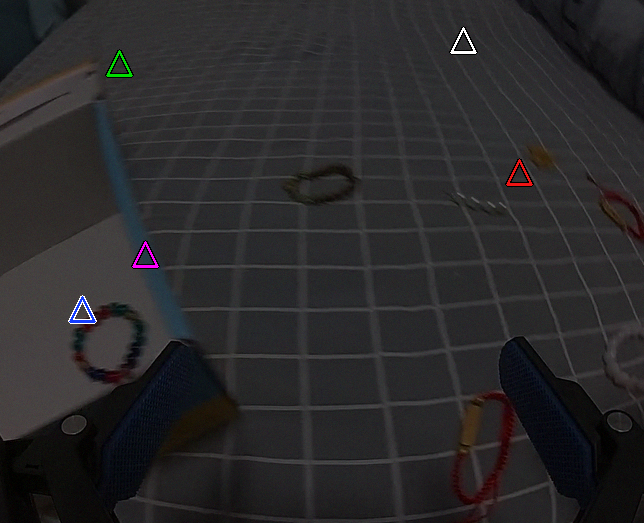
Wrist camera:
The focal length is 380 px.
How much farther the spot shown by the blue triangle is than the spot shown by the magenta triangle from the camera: 103 millimetres.
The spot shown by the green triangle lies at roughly 610 millimetres from the camera.
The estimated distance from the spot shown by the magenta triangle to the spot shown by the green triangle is 684 millimetres.
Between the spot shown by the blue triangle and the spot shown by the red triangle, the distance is 447 millimetres.
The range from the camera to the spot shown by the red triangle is 371 millimetres.
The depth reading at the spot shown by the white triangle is 680 millimetres.
